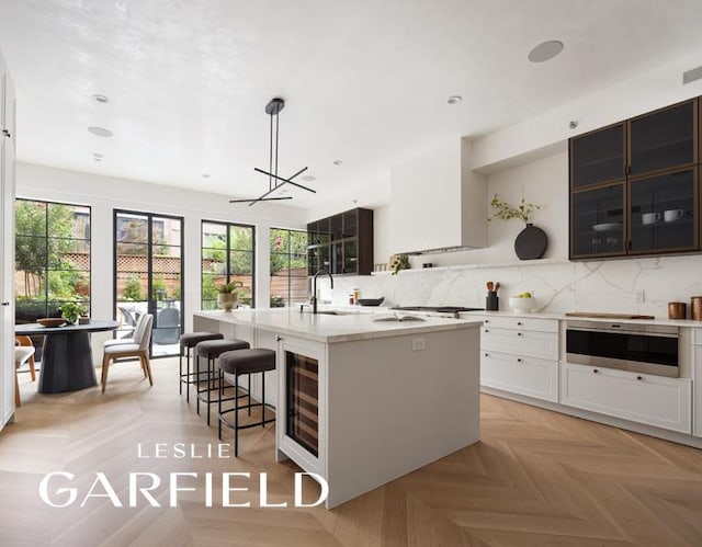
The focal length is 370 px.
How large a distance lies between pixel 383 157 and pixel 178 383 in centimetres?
371

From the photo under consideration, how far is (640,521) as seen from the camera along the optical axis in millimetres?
1787

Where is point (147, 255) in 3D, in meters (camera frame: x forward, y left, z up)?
(5.86, 3.19, 0.28)

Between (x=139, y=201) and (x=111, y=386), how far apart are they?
2890mm

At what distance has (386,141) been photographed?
4316mm

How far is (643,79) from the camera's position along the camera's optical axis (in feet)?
9.74

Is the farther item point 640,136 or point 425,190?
point 425,190

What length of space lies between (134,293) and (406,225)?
4.24 meters

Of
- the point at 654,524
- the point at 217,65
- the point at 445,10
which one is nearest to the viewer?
the point at 654,524

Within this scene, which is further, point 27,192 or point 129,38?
point 27,192

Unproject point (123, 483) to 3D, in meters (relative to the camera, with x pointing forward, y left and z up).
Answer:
(2.10, 1.28, -1.18)

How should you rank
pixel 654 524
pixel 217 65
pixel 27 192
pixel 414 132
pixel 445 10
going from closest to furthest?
pixel 654 524 < pixel 445 10 < pixel 217 65 < pixel 414 132 < pixel 27 192

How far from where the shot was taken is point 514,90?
3.20 metres

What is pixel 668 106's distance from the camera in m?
2.81

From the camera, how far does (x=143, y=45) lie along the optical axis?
2.54m

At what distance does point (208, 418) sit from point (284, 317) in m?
1.02

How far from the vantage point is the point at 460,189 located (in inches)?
165

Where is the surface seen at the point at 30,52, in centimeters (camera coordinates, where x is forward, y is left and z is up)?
(263, 226, 156)

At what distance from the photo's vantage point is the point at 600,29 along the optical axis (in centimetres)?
244

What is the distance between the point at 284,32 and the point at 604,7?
1978mm

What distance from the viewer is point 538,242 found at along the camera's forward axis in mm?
3961

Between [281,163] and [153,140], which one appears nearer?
[153,140]

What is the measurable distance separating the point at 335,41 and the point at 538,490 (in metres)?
3.04
